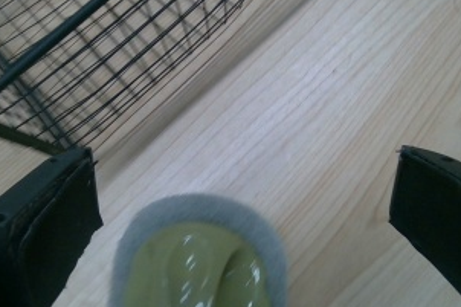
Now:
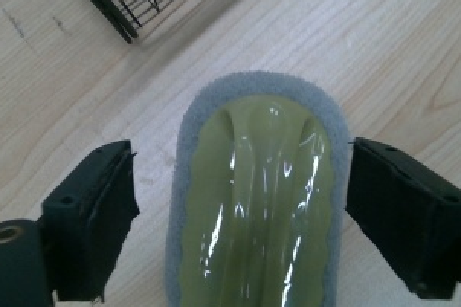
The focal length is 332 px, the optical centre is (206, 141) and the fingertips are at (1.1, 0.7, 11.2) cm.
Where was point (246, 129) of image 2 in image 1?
[164, 269]
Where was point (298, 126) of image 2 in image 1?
[221, 262]
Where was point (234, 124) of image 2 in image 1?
[154, 263]
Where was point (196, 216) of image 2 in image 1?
out of view
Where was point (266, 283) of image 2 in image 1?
out of view
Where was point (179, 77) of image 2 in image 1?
[122, 193]
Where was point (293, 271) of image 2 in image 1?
out of view
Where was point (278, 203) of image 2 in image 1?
out of view
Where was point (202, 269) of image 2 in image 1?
out of view
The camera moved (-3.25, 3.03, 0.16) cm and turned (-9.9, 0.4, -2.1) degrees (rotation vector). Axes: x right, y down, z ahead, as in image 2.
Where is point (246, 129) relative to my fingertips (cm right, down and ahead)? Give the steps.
Match in image 1: (164, 269)
Lens distortion: small
Corrected for the turn = (164, 269) rotated by (9.9, -0.4, 2.1) degrees = (160, 205)
Disparity in x = 160 - 246 = -86 px
Pixels from centre = 160 - 206 = -46 px
Depth = (focal length · move right - pixels from centre · move ahead) / disparity = (332 · (-3.25) - (-46) · 0.16) / (-86) = (-1079 - (-7.36)) / (-86) = -1071.64 / (-86) = 12.5 cm
Right of the camera = (x - centre x) · depth / focal length = (246 - 206) · 12.5 / 332 = 1.5 cm
Down from the camera = (y - centre y) · depth / focal length = (129 - 141) · 12.5 / 332 = -0.5 cm
From the fingertips = (right, down, depth) - fingertips = (1.5, -0.5, 12.5) - (1.1, 0.7, 11.2) = (0.4, -1.2, 1.3) cm
Would the fingertips close on that exact spot? maybe
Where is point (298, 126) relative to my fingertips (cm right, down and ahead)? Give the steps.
Match in image 1: (221, 262)
Lens distortion: small
Corrected for the turn = (221, 262) rotated by (9.9, -0.4, 2.1) degrees = (215, 201)
Disparity in x = 215 - 298 = -83 px
Pixels from centre = 215 - 206 = 9 px
Depth = (focal length · move right - pixels from centre · move ahead) / disparity = (332 · (-3.25) - 9 · 0.16) / (-83) = (-1079 - 1.44) / (-83) = -1080.44 / (-83) = 13.0 cm
Right of the camera = (x - centre x) · depth / focal length = (298 - 206) · 13.0 / 332 = 3.6 cm
Down from the camera = (y - centre y) · depth / focal length = (126 - 141) · 13.0 / 332 = -0.6 cm
From the fingertips = (right, down, depth) - fingertips = (3.6, -0.6, 13.0) - (1.1, 0.7, 11.2) = (2.5, -1.3, 1.8) cm
Would the fingertips close on that exact spot? no
